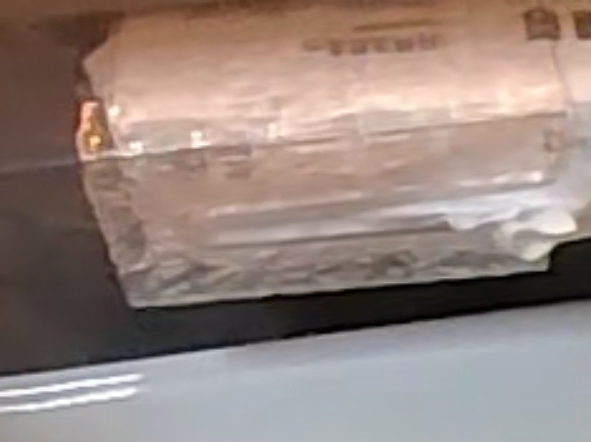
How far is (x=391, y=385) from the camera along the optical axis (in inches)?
26.40

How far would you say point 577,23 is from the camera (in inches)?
20.23

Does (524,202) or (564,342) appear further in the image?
(564,342)

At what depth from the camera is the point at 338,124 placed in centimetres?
49.9

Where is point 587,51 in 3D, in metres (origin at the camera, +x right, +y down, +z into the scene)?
(0.104, -0.061, 0.509)

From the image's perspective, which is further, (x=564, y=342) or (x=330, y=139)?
(x=564, y=342)

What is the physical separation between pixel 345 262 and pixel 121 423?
0.17 m

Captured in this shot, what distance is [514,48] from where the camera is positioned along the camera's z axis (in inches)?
20.10

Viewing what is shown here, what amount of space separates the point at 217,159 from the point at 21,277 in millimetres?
267

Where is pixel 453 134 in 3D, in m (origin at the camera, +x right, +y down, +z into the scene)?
(0.056, -0.031, 0.506)

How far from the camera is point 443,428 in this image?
0.66 m

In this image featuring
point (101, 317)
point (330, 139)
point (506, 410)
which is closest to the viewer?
point (330, 139)

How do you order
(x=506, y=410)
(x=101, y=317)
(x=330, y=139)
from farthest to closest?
1. (x=101, y=317)
2. (x=506, y=410)
3. (x=330, y=139)

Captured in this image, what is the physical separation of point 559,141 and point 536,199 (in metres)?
0.03

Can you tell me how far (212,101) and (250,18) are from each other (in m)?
0.04

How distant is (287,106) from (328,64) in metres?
0.02

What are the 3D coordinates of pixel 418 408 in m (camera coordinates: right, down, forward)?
(0.057, 0.086, 0.666)

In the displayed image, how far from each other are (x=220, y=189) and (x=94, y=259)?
235 millimetres

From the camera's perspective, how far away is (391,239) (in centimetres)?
55.1

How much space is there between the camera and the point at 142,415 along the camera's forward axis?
673 mm

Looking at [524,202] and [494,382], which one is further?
[494,382]

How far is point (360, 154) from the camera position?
1.658 ft

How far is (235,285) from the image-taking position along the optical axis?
571 mm
